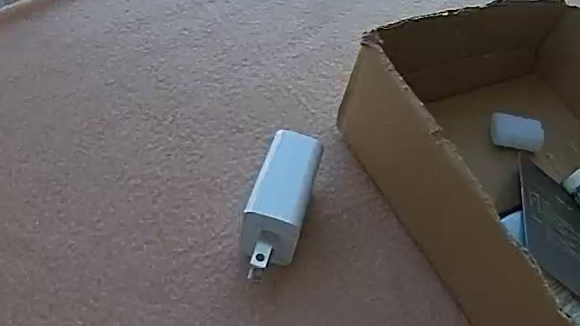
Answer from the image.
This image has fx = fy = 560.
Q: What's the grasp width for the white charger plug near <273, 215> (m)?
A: I'd estimate 0.023 metres.
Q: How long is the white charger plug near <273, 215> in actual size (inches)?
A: I'd guess 2.6 inches.
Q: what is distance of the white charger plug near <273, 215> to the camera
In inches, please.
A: It's about 8.5 inches away.
